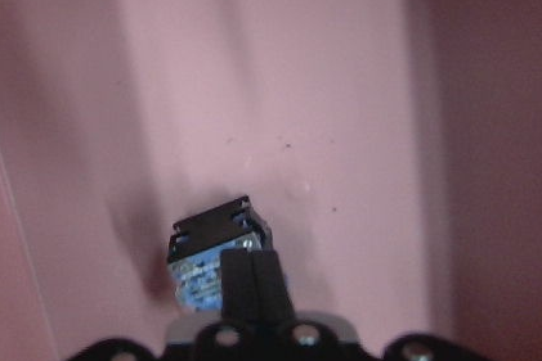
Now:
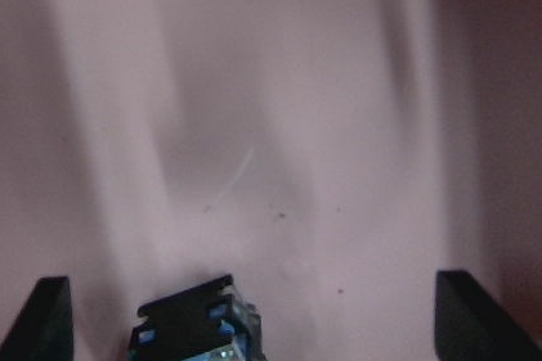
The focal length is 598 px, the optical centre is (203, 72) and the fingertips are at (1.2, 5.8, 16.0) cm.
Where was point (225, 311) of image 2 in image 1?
[245, 216]
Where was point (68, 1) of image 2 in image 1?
out of view
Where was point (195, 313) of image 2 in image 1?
[221, 219]
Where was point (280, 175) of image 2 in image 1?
[287, 112]
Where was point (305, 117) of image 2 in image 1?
[307, 66]
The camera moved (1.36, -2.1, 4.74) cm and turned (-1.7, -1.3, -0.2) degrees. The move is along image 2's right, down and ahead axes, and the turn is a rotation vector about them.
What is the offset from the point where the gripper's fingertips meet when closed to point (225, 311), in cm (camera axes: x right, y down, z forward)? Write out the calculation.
Same point in image 1: (245, 216)
Lens distortion: small
Without the rotation = (245, 216) rotated by (1.7, 1.3, 0.2) degrees = (258, 198)
Shift in y = 198 − 311 = -113 px
Pixels from centre = 198 − 72 = 126 px
Depth = (focal length × move down − pixels from centre × move ahead) ÷ shift = (598 × (-2.1) − 126 × 4.74) ÷ (-113) = (-1255.8 − 597.24) ÷ (-113) = -1853.04 ÷ (-113) = 16.4 cm
Right of the camera = (x − centre x) × depth ÷ focal length = (225 − 203) × 16.4 ÷ 598 = 0.6 cm
Down from the camera = (y − centre y) × depth ÷ focal length = (311 − 72) × 16.4 ÷ 598 = 6.6 cm
Offset = (right, down, depth) − fingertips = (0.6, 6.6, 16.4) − (1.2, 5.8, 16.0) = (-0.6, 0.8, 0.4) cm
Between the fingers? yes
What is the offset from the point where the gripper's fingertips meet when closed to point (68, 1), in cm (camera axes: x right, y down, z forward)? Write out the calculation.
Same point in image 1: out of view, so can't triangulate
Depth by eye ≈ 15.6 cm
Right of the camera = (x − centre x) × depth ÷ focal length = (68 − 203) × 15.6 ÷ 598 = -3.5 cm
Down from the camera = (y − centre y) × depth ÷ focal length = (1 − 72) × 15.6 ÷ 598 = -1.9 cm
Offset = (right, down, depth) − fingertips = (-3.5, -1.9, 15.6) − (1.2, 5.8, 16.0) = (-4.7, -7.7, -0.4) cm
Between the fingers? no
